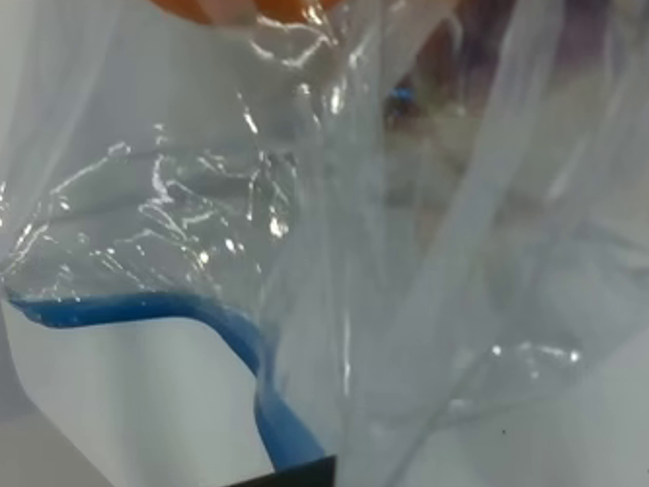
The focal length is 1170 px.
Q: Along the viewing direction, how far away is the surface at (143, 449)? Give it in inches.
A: around 23 inches
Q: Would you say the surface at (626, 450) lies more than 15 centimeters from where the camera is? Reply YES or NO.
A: YES
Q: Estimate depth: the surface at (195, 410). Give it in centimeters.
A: around 50 centimeters
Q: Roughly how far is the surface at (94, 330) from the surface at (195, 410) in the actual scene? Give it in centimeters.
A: around 11 centimeters
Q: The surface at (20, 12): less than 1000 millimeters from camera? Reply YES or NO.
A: YES
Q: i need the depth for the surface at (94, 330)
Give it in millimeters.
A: around 592 millimeters
